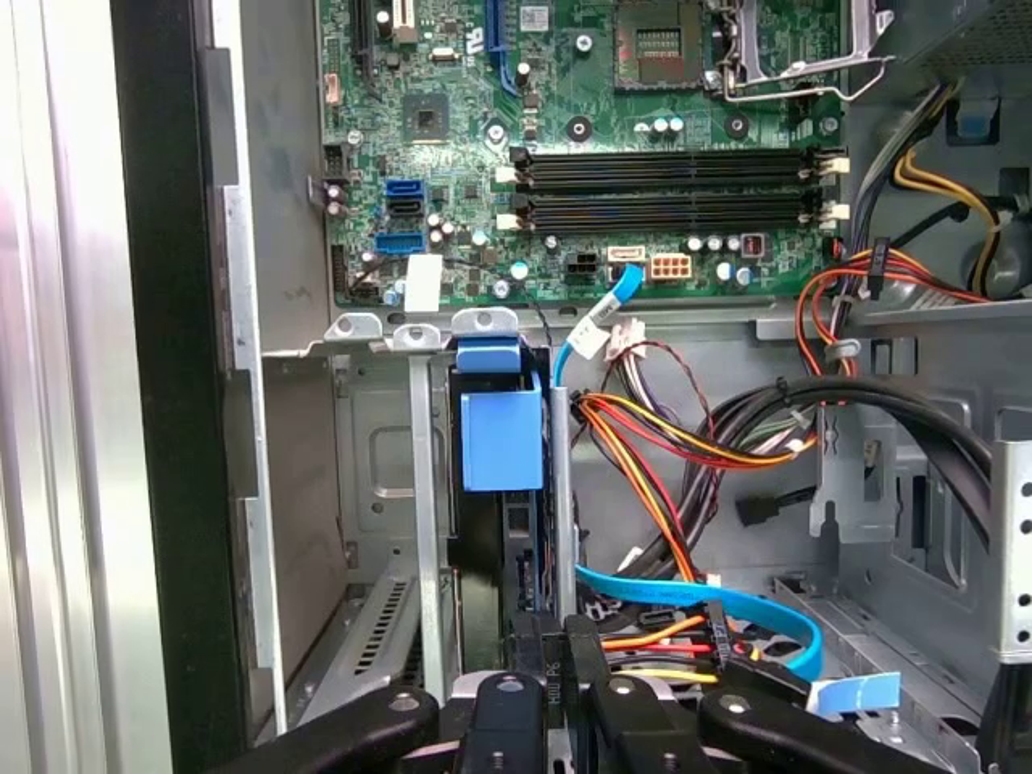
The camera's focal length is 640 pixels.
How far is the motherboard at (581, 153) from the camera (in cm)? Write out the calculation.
Physical size ≈ 23.7 cm
Edge pixels: (324, 153), (839, 153)
Size in pixels = 839 - 324 = 515 px
Depth = focal length * physical size / size in pixels = 640 * 23.7 / 515 = 29.5 cm
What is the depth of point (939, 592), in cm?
24.5
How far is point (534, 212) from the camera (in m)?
0.296
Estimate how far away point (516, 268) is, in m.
0.298
